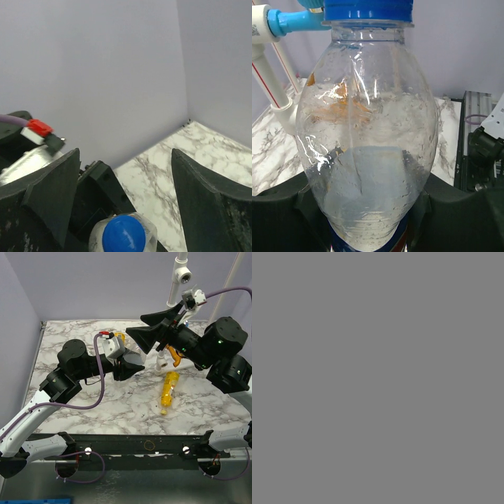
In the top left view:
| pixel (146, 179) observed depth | 81 centimeters |
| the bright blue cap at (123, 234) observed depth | 13 centimeters |
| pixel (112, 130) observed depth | 84 centimeters |
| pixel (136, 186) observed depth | 80 centimeters |
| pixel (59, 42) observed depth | 61 centimeters |
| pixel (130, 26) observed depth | 70 centimeters |
